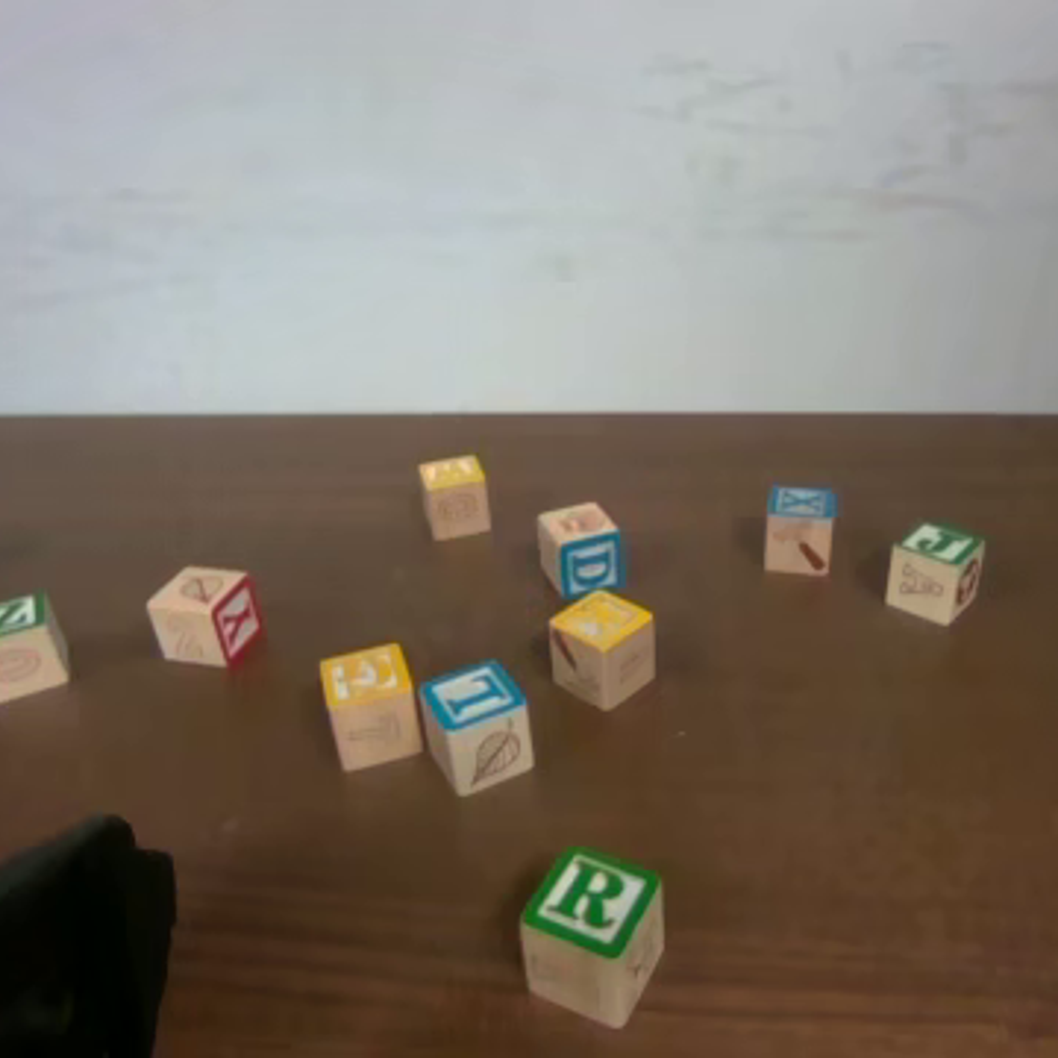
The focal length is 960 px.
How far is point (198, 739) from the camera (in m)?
0.37
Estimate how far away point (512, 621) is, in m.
0.43
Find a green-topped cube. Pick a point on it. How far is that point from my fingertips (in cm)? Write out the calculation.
Where the fingertips would meet: pixel (609, 876), depth: about 9.5 cm
Green-topped cube: pixel (598, 906), depth: about 25.7 cm
Ahead = object depth - fingertip depth = 25.7 - 9.5 = 16.2 cm
Right of the fingertips: about -0.4 cm
Down from the fingertips: about 6.8 cm
Straight-line distance = sqrt(ahead^2 + right^2 + down^2) = sqrt(16.2^2 + (-0.4)^2 + 6.8^2) = 17.6 cm
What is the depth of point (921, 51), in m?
0.51
